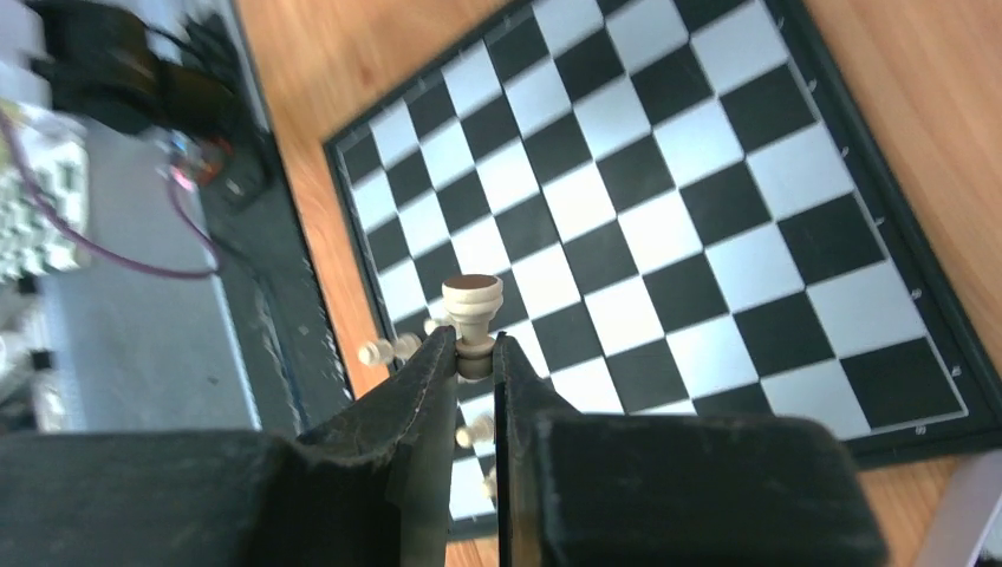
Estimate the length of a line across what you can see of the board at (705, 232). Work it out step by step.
Physical size ~ 33.6 cm
Edges: (355, 232), (921, 232)
Apparent size = 921 - 355 = 566 px
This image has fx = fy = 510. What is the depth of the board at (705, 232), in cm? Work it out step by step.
Depth = focal length * physical size / apparent size = 510 * 33.6 / 566 = 30.3 cm
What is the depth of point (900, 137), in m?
0.240
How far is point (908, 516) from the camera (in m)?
0.241
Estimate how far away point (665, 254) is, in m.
0.274
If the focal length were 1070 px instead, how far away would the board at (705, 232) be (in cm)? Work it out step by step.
Depth = focal length * physical size / apparent size = 1070 * 33.6 / 566 = 63.5 cm
